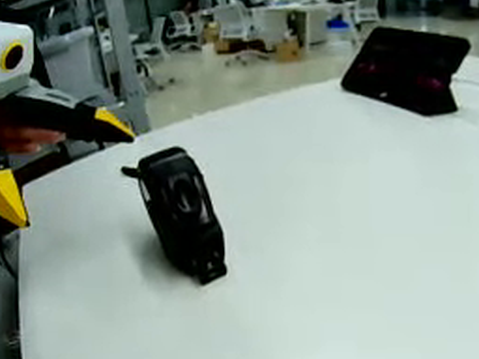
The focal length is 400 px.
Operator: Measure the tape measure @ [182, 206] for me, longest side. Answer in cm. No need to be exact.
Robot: About 11cm.
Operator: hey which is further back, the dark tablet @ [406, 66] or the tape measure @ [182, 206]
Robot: The dark tablet.
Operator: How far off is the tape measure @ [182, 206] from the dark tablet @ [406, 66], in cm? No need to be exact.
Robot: About 49cm.
